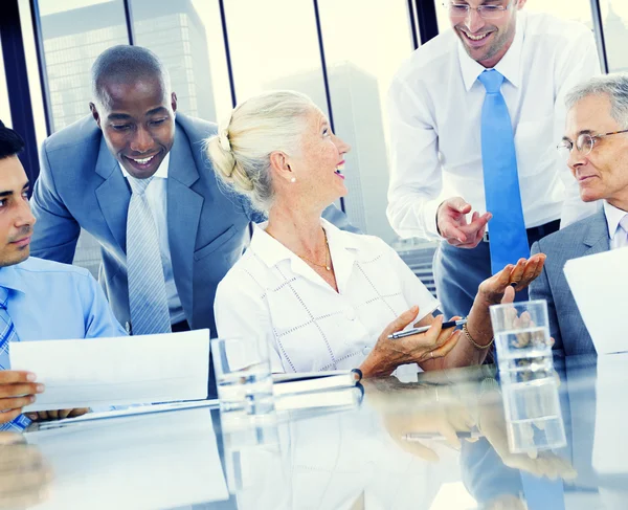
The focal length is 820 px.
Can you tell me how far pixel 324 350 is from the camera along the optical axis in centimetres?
203

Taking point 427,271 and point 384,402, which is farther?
point 427,271

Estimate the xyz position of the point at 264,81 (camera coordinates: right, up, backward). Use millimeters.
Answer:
(-233, 816, -3836)

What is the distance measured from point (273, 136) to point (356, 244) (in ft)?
1.23

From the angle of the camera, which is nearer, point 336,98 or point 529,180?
point 529,180

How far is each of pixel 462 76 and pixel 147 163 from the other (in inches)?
46.6

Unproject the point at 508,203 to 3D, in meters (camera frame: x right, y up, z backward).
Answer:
(0.63, 0.17, -2.65)

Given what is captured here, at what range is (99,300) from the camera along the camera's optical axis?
7.38 feet

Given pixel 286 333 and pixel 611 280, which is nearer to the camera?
pixel 611 280

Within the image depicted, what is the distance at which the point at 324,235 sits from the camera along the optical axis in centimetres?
228

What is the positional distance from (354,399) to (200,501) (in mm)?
680

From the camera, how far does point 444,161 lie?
293cm

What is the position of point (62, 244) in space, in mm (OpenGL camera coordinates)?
(-957, 40, -3105)

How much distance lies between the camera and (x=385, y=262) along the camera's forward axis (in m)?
2.23

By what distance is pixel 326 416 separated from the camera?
1251 millimetres

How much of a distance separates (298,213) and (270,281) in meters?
0.23

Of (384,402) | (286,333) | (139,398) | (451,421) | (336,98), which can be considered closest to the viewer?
(451,421)

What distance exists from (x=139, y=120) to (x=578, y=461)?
2533mm

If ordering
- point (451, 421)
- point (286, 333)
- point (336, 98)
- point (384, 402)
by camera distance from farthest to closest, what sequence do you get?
point (336, 98) → point (286, 333) → point (384, 402) → point (451, 421)

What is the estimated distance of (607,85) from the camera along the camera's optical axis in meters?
2.23

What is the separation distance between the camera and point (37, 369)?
155cm

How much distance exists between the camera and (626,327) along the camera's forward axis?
1.59 meters

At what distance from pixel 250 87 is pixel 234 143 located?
1604 mm
